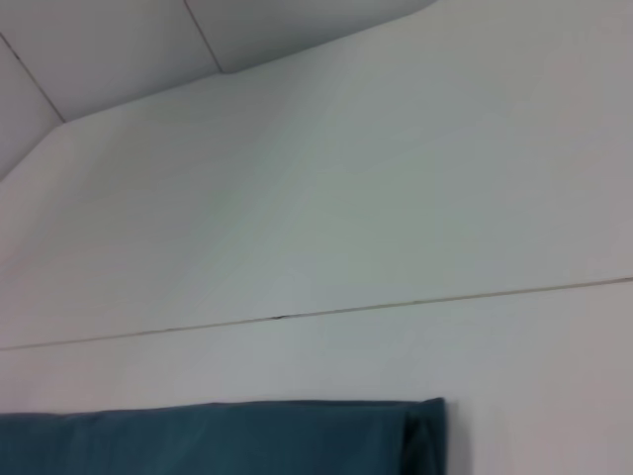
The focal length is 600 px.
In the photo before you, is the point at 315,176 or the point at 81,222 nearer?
the point at 315,176

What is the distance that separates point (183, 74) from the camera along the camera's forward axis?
3.493 ft

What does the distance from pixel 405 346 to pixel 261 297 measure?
0.505 ft

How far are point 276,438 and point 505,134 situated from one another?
13.76 inches

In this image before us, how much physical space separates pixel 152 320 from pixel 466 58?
45.9cm

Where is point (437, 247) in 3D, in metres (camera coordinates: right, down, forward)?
(0.091, 0.007, 0.472)

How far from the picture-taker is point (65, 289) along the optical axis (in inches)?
26.35

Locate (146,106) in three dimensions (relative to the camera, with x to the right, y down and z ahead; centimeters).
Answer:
(-31.0, -23.6, 106.7)

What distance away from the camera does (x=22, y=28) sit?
1085 millimetres

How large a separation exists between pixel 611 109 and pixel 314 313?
12.16 inches

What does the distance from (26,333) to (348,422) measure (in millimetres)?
432

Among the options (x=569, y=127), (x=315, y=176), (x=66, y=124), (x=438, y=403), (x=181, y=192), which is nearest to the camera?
(x=438, y=403)

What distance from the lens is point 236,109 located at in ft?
2.89

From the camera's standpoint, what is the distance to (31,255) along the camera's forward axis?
2.551ft

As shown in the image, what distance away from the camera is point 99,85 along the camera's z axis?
1.13m

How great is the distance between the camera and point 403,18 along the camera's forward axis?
89.3cm

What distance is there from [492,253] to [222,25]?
27.84 inches

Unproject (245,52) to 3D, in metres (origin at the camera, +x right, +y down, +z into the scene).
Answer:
(-0.127, -0.311, 1.003)

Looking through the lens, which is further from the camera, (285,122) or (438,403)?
(285,122)

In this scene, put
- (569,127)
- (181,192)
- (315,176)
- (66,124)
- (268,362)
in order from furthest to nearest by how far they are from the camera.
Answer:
1. (66,124)
2. (181,192)
3. (315,176)
4. (569,127)
5. (268,362)

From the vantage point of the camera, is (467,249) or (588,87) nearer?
(467,249)

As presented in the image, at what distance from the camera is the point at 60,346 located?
584 mm

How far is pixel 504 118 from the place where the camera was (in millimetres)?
575
